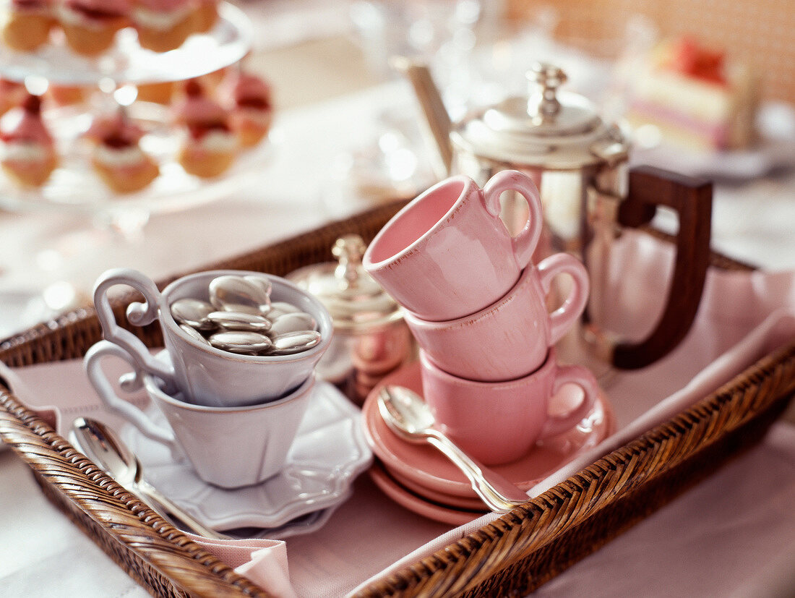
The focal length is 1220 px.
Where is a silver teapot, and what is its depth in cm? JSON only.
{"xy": [579, 192], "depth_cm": 60.3}
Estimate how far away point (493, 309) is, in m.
0.525
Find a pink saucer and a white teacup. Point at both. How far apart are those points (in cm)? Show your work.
Pink saucer: at (447, 473), depth ≈ 55.6 cm
White teacup: at (204, 359), depth ≈ 50.9 cm
Difference in the image plane ≈ 11.7 cm
Depth difference = 55.6 - 50.9 = 4.7 cm
Distance = √(difference in the image plane² + depth difference²) = √(11.7² + 4.7²) = 12.6 cm
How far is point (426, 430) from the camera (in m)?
0.564
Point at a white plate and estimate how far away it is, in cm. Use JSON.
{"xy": [283, 492], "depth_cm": 55.5}
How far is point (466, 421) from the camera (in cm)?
55.8
